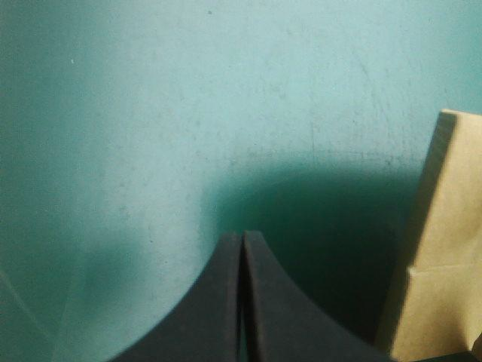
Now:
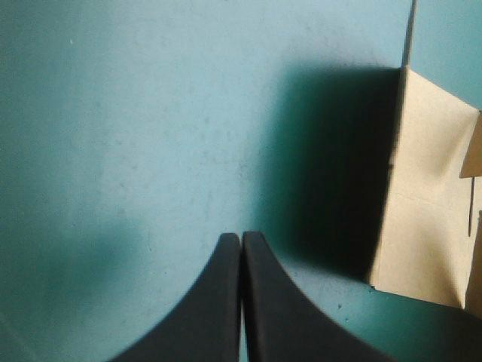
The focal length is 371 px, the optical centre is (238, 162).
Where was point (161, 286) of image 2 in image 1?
[162, 275]
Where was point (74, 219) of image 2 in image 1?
[80, 216]
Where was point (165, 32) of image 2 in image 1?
[155, 46]
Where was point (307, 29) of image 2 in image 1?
[289, 35]
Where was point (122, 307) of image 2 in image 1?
[127, 295]
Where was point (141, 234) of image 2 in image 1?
[142, 229]
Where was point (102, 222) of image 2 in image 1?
[105, 218]
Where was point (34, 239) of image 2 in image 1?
[45, 235]
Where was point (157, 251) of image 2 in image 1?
[157, 243]
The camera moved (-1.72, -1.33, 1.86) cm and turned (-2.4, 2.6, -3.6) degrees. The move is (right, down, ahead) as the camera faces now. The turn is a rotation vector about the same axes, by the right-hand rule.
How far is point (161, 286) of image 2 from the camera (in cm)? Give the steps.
Match in image 1: (162, 275)
Lens distortion: small
Corrected for the turn = (162, 275) rotated by (2.4, -2.6, 3.6) degrees = (139, 254)
Parallax in y = 254 - 286 = -32 px
Pixels from centre = 254 - 162 = 92 px
Depth = (focal length · move down - pixels from centre · move ahead) / parallax = (371 · (-1.33) - 92 · 1.86) / (-32) = (-493.43 - 171.12) / (-32) = -664.55 / (-32) = 20.8 cm
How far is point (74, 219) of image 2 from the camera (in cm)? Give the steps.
Match in image 1: (80, 216)
Lens distortion: small
Corrected for the turn = (80, 216) rotated by (2.4, -2.6, 3.6) degrees = (58, 190)
Parallax in y = 190 - 219 = -29 px
Pixels from centre = 190 - 162 = 28 px
Depth = (focal length · move down - pixels from centre · move ahead) / parallax = (371 · (-1.33) - 28 · 1.86) / (-29) = (-493.43 - 52.08) / (-29) = -545.51 / (-29) = 18.8 cm
